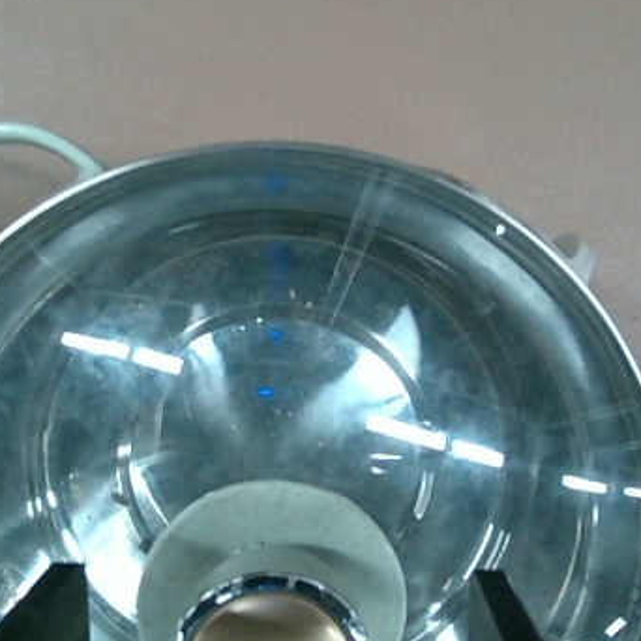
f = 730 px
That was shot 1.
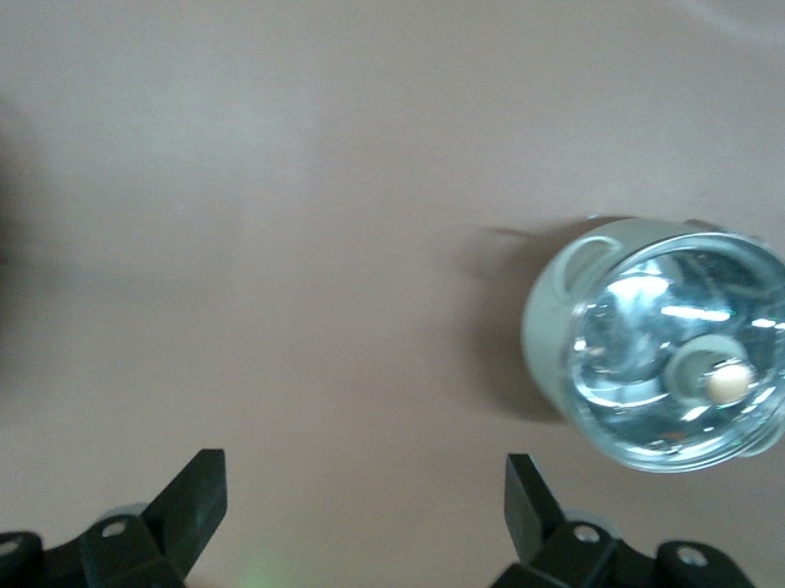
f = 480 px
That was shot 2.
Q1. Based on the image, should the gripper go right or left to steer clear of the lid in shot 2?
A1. left

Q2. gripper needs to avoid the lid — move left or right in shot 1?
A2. right

